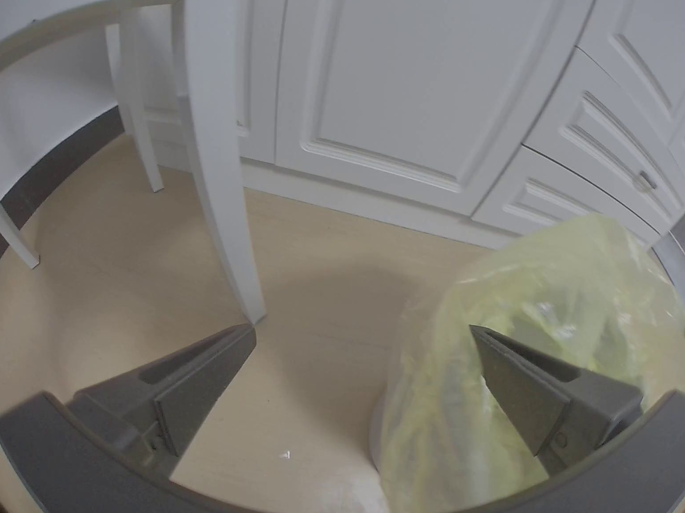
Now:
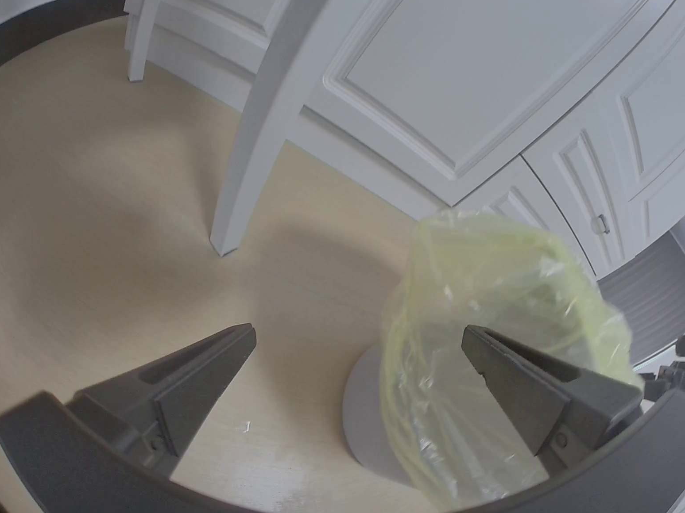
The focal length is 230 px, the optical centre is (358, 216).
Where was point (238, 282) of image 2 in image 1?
[271, 342]
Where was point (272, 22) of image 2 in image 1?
[241, 113]
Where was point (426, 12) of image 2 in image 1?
[361, 49]
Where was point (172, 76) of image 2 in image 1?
[187, 175]
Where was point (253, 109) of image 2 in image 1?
[218, 241]
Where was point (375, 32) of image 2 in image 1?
[325, 88]
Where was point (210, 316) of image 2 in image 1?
[252, 372]
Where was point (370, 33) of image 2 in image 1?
[322, 91]
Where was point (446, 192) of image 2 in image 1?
[458, 204]
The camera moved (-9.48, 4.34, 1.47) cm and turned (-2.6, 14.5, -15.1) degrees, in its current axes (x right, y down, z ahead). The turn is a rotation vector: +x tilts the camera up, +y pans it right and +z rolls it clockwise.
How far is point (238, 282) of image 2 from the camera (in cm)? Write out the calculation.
Match in image 1: (271, 342)
Lens distortion: too large to triangulate
Depth by eye: about 22.8 cm
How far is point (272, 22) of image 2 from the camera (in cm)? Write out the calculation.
Match in image 1: (241, 113)
Lens distortion: too large to triangulate
Depth by eye: about 26.8 cm
